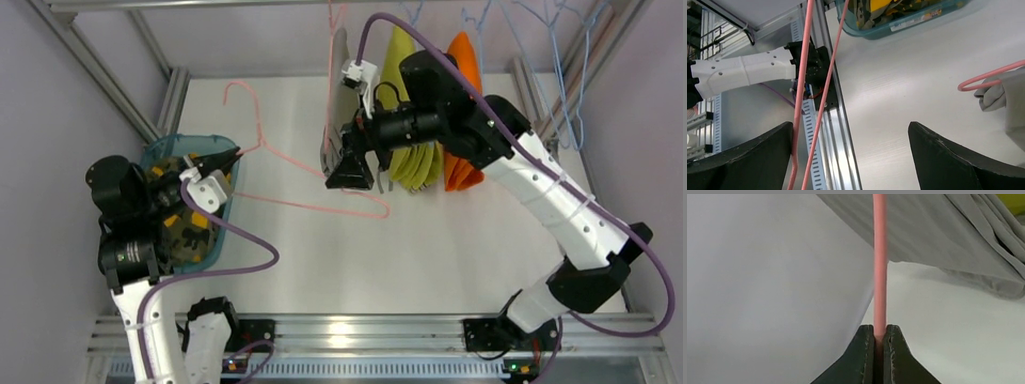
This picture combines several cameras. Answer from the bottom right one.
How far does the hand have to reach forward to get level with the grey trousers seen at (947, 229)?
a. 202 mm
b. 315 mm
a.
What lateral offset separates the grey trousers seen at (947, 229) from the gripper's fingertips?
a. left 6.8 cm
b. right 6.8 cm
b.
